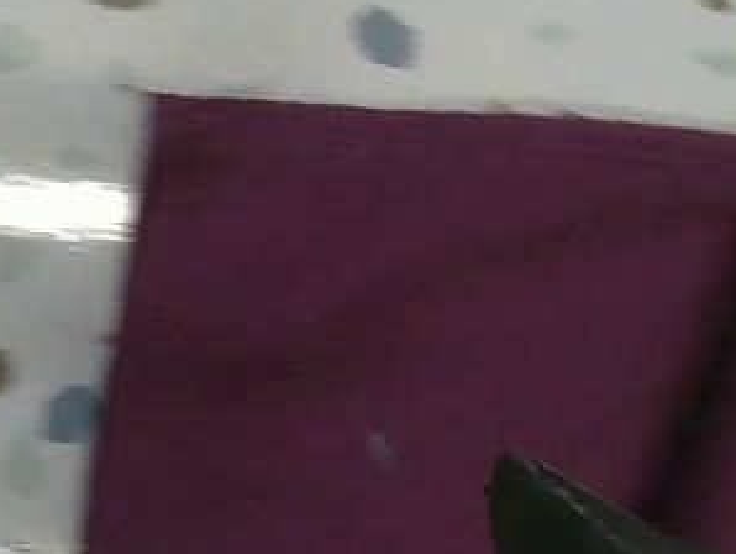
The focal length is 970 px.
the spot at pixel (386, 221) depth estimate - 8.9 inches
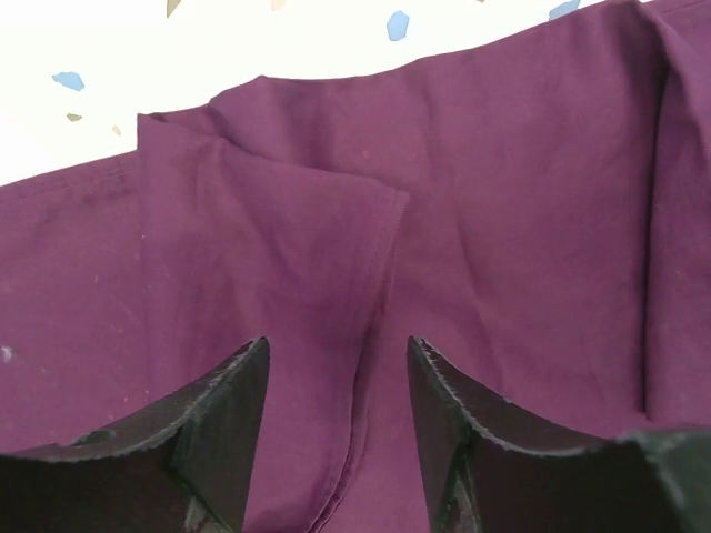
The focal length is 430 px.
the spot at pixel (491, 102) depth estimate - 8.6 inches
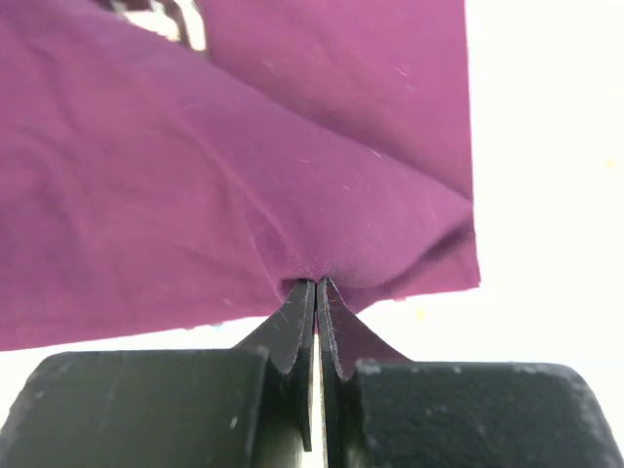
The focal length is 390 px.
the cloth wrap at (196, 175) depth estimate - 12.0 inches
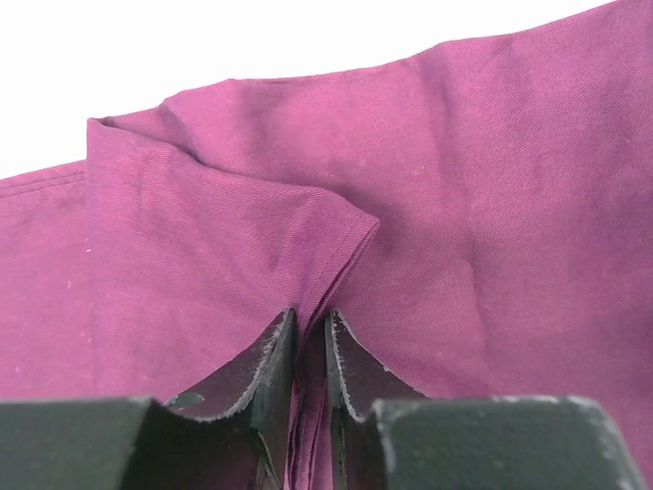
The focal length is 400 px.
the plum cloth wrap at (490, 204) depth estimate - 5.8 inches
